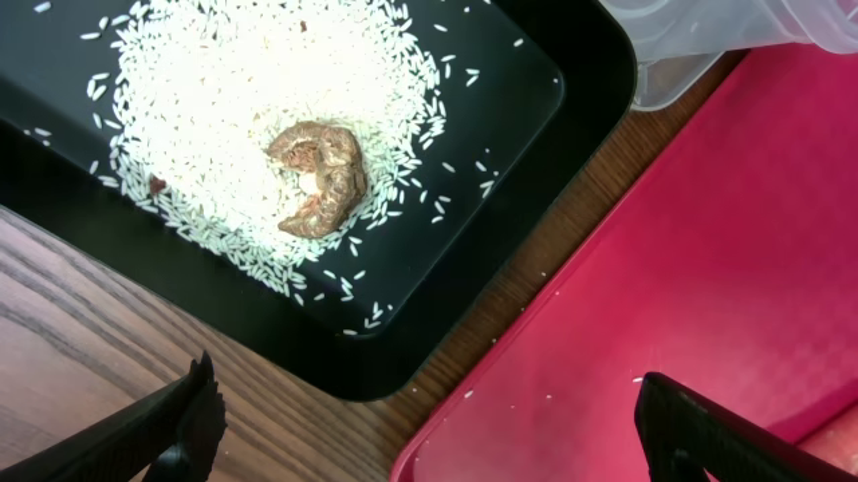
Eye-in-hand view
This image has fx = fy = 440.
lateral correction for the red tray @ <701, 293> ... right
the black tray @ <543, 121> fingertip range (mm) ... 156
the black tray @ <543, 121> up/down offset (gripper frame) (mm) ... 33 up
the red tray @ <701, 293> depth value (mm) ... 249
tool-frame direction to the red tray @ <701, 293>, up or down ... down
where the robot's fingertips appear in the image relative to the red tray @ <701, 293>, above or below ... below
